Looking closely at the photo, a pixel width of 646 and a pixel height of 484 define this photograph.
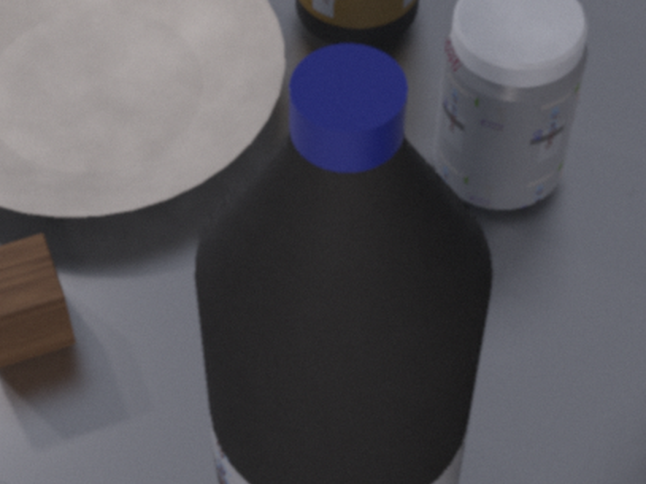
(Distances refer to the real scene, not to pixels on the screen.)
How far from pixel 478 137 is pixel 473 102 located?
0.072 ft

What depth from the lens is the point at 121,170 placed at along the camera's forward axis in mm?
757

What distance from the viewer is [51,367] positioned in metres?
0.694

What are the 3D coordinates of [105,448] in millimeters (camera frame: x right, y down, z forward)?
(-97, 93, 670)

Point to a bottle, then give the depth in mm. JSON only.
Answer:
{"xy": [340, 362], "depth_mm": 415}

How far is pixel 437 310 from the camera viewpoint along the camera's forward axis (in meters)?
0.418

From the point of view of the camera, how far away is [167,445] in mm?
671

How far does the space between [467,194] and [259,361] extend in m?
0.336

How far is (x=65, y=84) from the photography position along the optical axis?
0.792 meters

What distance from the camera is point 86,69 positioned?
0.799m

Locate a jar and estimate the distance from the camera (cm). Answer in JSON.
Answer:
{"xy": [510, 89], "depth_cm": 67.8}

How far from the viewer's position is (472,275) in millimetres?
430

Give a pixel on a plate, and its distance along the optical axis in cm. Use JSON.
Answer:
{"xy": [89, 72], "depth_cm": 79.8}

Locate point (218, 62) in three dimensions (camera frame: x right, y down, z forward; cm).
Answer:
(-5.6, -9.5, 79.7)

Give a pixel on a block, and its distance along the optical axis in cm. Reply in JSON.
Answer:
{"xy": [18, 300], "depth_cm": 66.7}

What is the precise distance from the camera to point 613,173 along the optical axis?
2.506 ft
